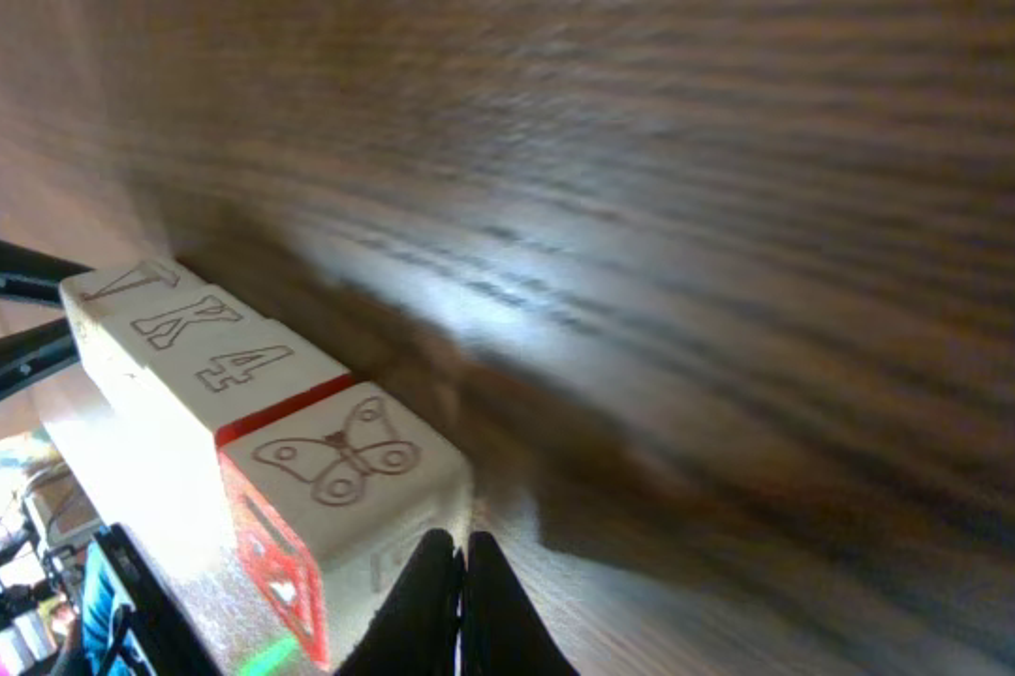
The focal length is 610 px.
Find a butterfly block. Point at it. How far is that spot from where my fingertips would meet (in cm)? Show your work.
Where the fingertips would meet: pixel (453, 559), depth ≈ 9.5 cm
Butterfly block: pixel (344, 477), depth ≈ 9.6 cm
Forward = object depth - fingertip depth = 9.6 - 9.5 = 0.1 cm
Right of the fingertips ≈ -1.7 cm
Down from the fingertips ≈ -1.3 cm
Total distance = sqrt(forward^2 + right^2 + down^2) = sqrt(0.1^2 + (-1.7)^2 + (-1.3)^2) = 2.1 cm
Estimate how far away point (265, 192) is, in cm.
12.2
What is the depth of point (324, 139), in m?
0.102
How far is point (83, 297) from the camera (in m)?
0.148
